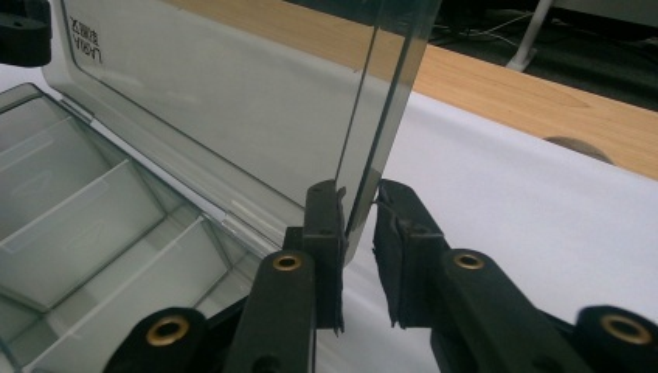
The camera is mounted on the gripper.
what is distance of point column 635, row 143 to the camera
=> about 22.4 centimeters
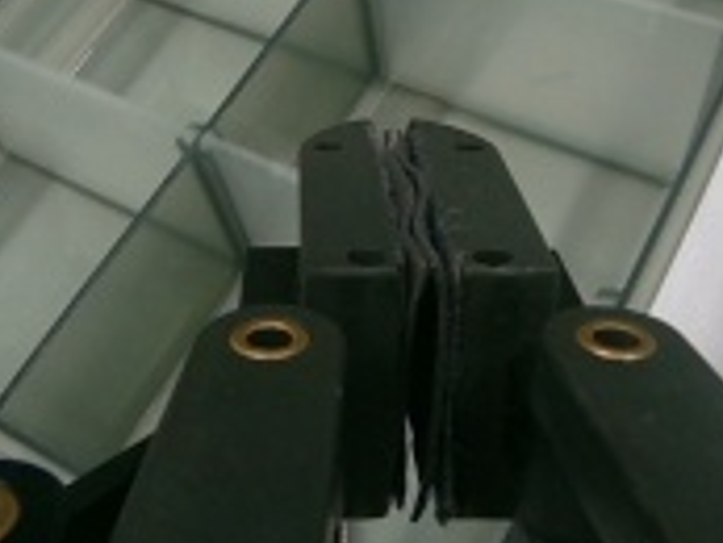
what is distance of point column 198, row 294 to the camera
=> about 15.3 centimeters
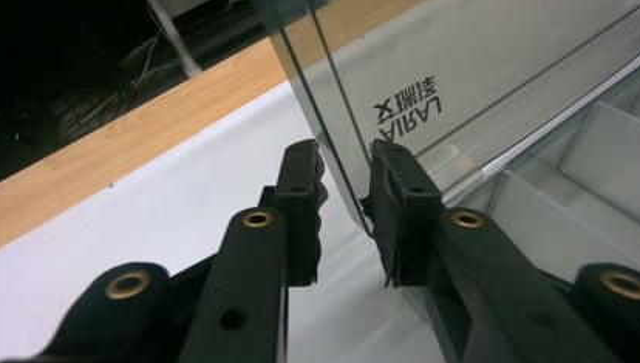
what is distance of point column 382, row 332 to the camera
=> about 13.0 centimeters
